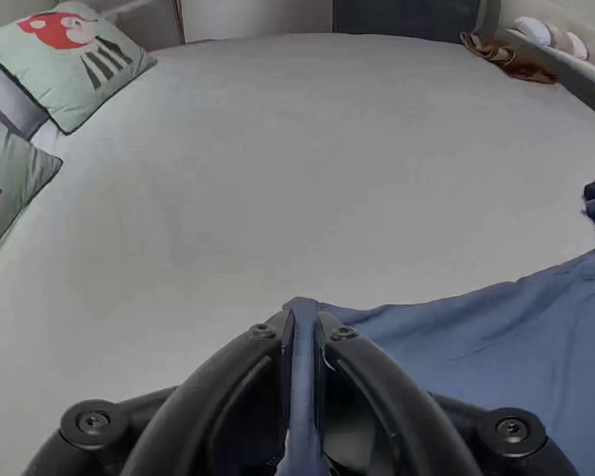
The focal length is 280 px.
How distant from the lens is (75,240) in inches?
10.88

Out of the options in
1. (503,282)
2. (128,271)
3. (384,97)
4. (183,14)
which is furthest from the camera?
(183,14)

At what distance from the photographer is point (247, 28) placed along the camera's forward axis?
76.20 inches

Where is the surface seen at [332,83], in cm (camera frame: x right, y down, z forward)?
(6.9, -30.4, 49.3)

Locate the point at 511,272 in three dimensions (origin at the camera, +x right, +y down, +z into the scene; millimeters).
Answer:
(210, 43, 225)

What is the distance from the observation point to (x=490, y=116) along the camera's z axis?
411mm

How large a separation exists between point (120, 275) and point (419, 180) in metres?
0.347

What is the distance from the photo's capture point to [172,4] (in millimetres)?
1587

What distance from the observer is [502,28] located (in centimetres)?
158.8

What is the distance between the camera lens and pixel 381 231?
0.268m

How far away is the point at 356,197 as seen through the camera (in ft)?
0.976

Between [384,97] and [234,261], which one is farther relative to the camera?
[384,97]

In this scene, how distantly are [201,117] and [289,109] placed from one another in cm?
15.2

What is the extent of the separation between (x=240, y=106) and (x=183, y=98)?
0.151 m

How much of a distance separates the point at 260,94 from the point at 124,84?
0.434 metres

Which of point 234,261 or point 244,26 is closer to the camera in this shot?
point 234,261

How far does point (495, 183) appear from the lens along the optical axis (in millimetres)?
301

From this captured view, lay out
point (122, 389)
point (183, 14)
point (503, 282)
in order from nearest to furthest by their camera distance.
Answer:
point (122, 389) → point (503, 282) → point (183, 14)

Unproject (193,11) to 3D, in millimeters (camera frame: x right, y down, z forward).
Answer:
(-928, -1889, 1747)

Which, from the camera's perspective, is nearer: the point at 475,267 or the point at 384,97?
the point at 475,267

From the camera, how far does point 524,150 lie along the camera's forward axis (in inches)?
13.56

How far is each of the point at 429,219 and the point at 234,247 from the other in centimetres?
20.2

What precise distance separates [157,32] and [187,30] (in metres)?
0.461
